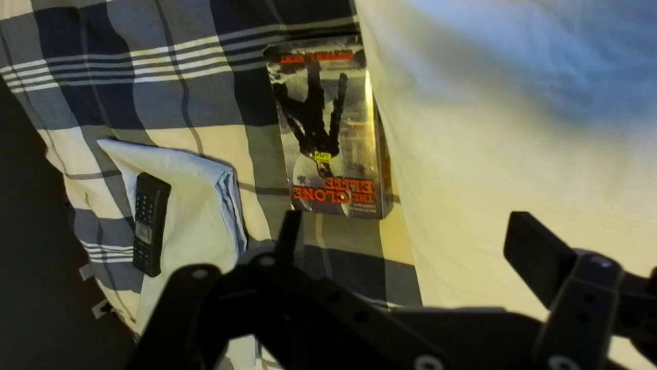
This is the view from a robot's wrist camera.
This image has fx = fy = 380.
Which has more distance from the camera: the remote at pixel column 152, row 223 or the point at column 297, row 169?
the remote at pixel column 152, row 223
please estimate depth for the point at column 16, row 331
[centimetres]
around 163.9 cm
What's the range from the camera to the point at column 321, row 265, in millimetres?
around 476 mm
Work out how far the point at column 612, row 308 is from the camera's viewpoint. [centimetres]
around 8.9 cm
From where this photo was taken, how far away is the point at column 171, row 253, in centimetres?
around 60.1 cm
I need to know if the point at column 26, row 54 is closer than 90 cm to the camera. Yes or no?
yes
